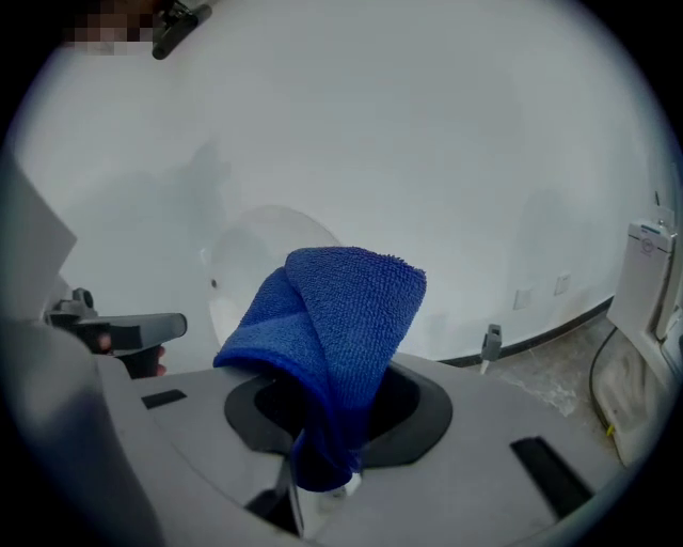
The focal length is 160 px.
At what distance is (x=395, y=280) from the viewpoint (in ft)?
0.249

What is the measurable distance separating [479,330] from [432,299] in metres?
0.292

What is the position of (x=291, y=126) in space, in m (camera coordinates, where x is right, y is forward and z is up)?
(-0.162, 0.400, 0.459)

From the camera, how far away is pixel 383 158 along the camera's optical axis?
0.394 meters

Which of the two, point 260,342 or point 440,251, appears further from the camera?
point 440,251

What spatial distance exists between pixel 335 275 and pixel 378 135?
1.595 ft

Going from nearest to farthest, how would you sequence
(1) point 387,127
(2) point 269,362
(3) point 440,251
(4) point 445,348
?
(2) point 269,362 → (1) point 387,127 → (3) point 440,251 → (4) point 445,348

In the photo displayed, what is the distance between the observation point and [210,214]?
0.578m

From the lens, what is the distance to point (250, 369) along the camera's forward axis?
0.216ft

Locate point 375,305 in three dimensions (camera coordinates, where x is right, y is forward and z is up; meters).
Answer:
(0.015, 0.074, -0.016)

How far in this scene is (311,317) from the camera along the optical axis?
8.5cm

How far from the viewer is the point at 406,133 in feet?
1.145

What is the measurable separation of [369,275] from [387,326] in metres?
0.026

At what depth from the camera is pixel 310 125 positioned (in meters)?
0.390

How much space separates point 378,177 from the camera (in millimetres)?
420

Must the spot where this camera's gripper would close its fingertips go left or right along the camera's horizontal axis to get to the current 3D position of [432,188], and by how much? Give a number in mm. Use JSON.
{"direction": "right", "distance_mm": 264}

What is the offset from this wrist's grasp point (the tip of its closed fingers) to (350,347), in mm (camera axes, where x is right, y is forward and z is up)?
(11, -37, 18)

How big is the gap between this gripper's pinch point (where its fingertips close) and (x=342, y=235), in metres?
0.439

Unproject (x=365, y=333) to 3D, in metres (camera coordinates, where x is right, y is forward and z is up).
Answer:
(0.011, 0.071, -0.029)

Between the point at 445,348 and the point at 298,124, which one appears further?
the point at 445,348

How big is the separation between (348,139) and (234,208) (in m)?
0.499

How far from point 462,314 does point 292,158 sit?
32.18 inches

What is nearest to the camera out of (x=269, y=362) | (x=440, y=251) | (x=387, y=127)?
(x=269, y=362)

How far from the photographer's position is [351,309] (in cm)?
7.6

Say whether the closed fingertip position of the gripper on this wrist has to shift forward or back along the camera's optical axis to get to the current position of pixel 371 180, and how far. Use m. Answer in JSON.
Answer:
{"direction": "forward", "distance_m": 0.319}

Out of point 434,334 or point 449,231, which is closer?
point 449,231

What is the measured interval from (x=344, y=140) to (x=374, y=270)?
49.2 centimetres
